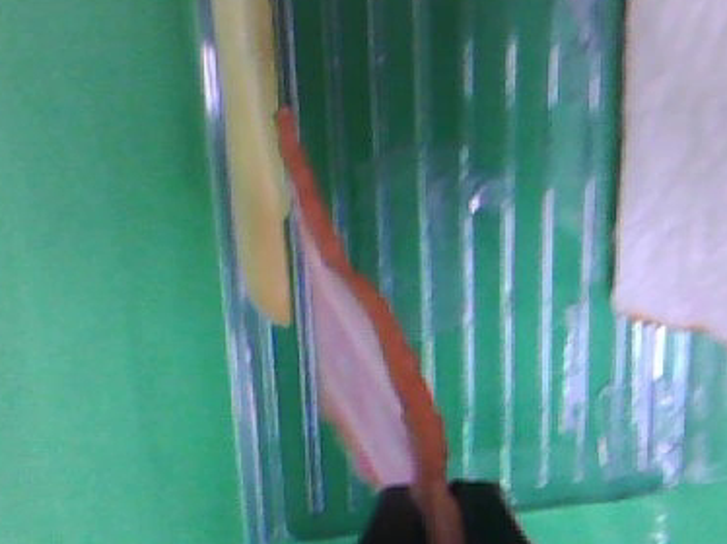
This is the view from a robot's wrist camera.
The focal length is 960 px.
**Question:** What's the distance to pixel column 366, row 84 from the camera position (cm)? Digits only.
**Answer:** 23.7

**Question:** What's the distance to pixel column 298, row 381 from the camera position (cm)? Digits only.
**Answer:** 25.7

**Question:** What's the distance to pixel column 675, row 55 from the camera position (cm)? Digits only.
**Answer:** 21.7

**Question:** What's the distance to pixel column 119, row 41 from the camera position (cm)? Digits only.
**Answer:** 22.8

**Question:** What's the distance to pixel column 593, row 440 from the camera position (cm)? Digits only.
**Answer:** 27.4

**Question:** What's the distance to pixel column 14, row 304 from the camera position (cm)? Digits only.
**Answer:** 24.4

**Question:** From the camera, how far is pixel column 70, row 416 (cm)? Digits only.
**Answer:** 25.4

